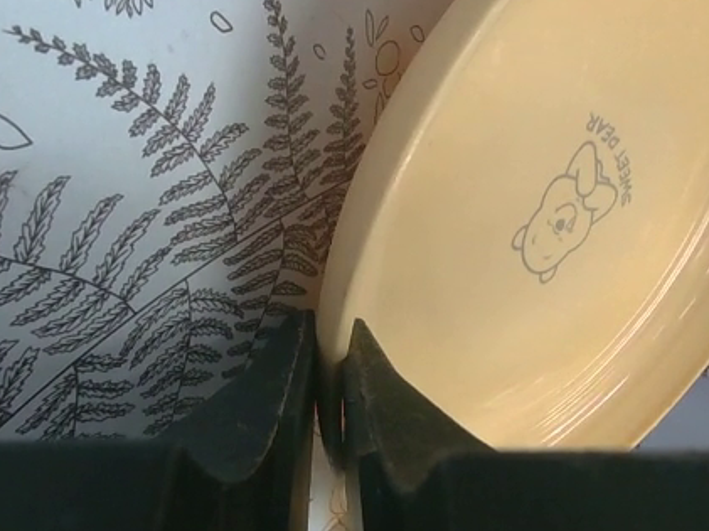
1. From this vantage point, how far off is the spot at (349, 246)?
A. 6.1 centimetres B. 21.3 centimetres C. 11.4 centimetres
C.
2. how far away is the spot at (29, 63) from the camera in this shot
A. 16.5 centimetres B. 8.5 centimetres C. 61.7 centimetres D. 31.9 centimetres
B.
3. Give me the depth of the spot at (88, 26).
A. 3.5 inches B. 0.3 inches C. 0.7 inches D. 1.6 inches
A.
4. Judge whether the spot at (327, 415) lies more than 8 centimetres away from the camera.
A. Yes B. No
A.
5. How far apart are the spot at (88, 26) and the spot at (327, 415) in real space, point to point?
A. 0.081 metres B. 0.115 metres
A.
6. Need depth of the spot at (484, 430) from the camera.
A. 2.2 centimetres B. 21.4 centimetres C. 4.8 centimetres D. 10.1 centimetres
B.
